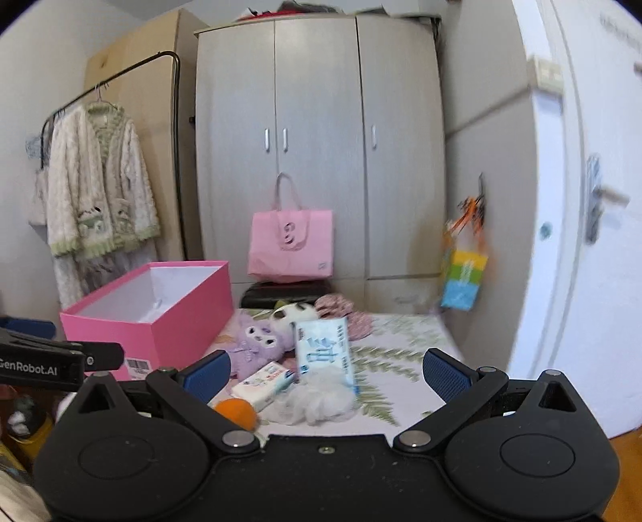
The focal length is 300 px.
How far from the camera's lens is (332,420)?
1.039 feet

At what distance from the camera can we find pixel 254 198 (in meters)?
1.164

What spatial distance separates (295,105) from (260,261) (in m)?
0.646

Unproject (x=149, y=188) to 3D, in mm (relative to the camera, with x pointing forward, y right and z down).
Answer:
(1138, -799, -431)

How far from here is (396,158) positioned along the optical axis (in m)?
1.125

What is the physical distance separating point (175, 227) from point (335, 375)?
1.259 metres

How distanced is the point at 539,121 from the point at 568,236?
28.6cm

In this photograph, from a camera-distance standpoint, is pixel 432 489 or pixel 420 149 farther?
pixel 420 149

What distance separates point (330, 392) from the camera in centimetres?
31.7

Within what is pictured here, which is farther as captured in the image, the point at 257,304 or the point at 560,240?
the point at 257,304

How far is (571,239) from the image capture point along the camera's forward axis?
547mm

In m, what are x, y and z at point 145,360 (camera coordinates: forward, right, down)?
(0.322, -0.230, 0.098)

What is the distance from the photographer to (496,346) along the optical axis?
758mm

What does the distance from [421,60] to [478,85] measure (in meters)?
0.388

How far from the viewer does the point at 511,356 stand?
0.673m

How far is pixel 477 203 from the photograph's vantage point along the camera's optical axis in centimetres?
84.6

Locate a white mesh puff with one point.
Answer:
(317, 396)

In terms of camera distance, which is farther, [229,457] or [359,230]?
[359,230]
